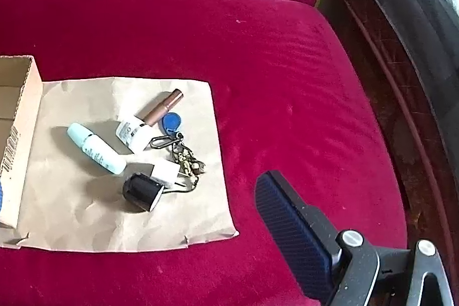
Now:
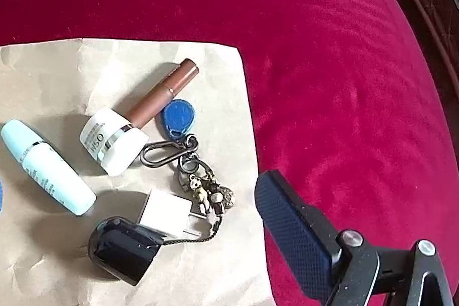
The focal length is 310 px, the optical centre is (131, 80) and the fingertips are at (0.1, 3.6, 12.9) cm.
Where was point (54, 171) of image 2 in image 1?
[102, 149]
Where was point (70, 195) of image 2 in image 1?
[112, 162]
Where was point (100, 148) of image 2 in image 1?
[128, 136]
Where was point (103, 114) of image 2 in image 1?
[130, 118]
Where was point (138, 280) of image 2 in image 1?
[150, 212]
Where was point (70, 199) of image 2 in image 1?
[112, 166]
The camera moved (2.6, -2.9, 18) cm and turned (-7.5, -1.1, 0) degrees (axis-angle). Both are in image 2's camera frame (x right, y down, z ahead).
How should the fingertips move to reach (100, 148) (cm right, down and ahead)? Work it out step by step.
In image 1: (128, 136)
Lens distortion: small
Corrected for the turn = (128, 136) rotated by (7.5, 1.1, 0) degrees = (134, 95)
Parallax in y = 95 - 148 = -53 px
Pixels from centre = 95 - 80 = 15 px
Depth = (focal length * move down - pixels from centre * move ahead) / parallax = (310 * (-2.9) - 15 * 18) / (-53) = (-899 - 270) / (-53) = -1169 / (-53) = 22.1 cm
Right of the camera = (x - centre x) * depth / focal length = (100 - 131) * 22.1 / 310 = -2.2 cm
Down from the camera = (y - centre y) * depth / focal length = (148 - 80) * 22.1 / 310 = 4.8 cm
Offset = (right, down, depth) - fingertips = (-2.2, 4.8, 22.1) - (0.1, 3.6, 12.9) = (-2.3, 1.2, 9.2) cm
Would the fingertips close on that exact spot? no
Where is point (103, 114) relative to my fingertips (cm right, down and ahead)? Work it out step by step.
In image 1: (130, 118)
Lens distortion: small
Corrected for the turn = (130, 118) rotated by (7.5, 1.1, 0) degrees = (136, 77)
Parallax in y = 77 - 114 = -37 px
Pixels from centre = 77 - 80 = -3 px
Depth = (focal length * move down - pixels from centre * move ahead) / parallax = (310 * (-2.9) - (-3) * 18) / (-37) = (-899 - (-54)) / (-37) = -845 / (-37) = 22.8 cm
Right of the camera = (x - centre x) * depth / focal length = (103 - 131) * 22.8 / 310 = -2.1 cm
Down from the camera = (y - centre y) * depth / focal length = (114 - 80) * 22.8 / 310 = 2.5 cm
Offset = (right, down, depth) - fingertips = (-2.1, 2.5, 22.8) - (0.1, 3.6, 12.9) = (-2.2, -1.1, 9.9) cm
Would the fingertips close on that exact spot? no
